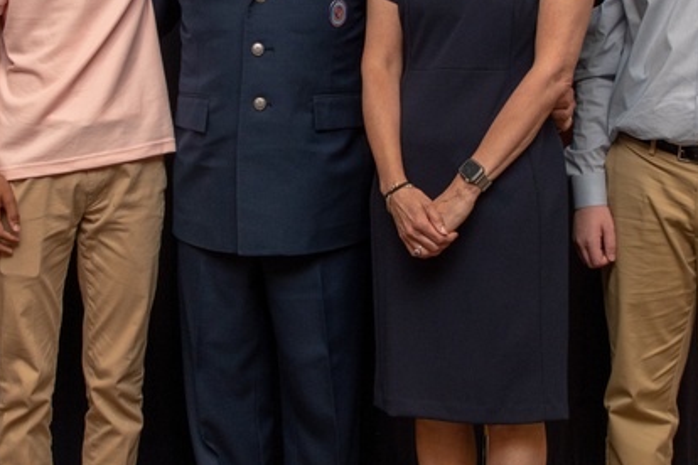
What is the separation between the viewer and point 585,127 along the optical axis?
9.07 feet

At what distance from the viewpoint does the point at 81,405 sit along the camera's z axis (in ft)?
11.4

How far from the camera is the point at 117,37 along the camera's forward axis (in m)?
2.65

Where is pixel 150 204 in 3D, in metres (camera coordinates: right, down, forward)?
(-0.39, -0.05, 2.75)

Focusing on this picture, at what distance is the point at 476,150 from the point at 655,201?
1.36 ft

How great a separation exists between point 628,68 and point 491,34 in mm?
368

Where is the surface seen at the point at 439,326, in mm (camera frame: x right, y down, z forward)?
(162, 168, 2559)

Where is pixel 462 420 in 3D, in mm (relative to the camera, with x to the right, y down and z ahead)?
(202, 334, 2545)

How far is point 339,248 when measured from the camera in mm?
2678

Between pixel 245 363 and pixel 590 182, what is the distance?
0.76m

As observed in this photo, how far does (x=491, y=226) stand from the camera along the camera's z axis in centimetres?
251

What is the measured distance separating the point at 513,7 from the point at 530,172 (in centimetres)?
30

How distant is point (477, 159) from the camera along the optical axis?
247 cm

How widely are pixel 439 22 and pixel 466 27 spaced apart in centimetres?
5

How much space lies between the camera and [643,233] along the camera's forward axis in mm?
2709

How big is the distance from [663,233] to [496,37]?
0.53 metres

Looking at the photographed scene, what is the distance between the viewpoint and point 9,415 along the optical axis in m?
2.74

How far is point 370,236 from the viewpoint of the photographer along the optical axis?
2729 mm
